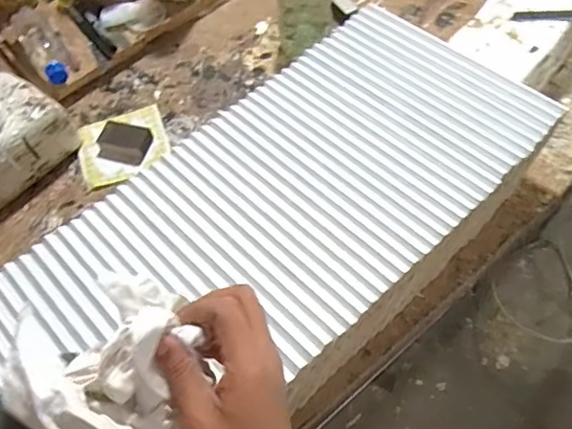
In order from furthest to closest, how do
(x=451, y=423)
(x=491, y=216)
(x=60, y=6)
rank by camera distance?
(x=451, y=423) > (x=60, y=6) > (x=491, y=216)

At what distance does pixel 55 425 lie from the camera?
13.61 inches

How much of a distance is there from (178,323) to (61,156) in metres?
0.458

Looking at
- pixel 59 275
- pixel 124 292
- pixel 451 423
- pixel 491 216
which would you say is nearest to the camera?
pixel 124 292

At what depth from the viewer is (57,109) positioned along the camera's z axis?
2.184 feet

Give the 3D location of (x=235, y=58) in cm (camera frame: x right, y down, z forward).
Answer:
(-7.6, -23.5, 82.3)

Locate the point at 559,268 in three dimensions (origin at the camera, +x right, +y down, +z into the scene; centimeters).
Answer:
(68.5, 13.4, 143.0)

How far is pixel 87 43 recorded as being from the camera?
766 mm

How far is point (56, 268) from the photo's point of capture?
60.2 centimetres

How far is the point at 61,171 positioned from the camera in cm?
72.3

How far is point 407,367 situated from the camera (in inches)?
54.08

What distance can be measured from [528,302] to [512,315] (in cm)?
5.5

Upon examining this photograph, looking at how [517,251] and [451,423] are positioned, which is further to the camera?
[517,251]

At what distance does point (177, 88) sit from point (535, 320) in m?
1.048

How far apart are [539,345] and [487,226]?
0.812 m

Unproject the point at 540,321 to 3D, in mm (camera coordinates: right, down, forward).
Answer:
(611, 254, 1373)

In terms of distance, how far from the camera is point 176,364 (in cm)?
33.9

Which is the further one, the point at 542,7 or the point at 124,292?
the point at 542,7

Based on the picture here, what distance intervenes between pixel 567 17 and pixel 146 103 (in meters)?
0.573

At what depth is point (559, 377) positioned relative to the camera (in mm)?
1325

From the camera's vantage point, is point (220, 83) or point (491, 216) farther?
point (220, 83)

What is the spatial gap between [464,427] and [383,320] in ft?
2.679

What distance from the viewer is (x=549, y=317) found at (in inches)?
54.13
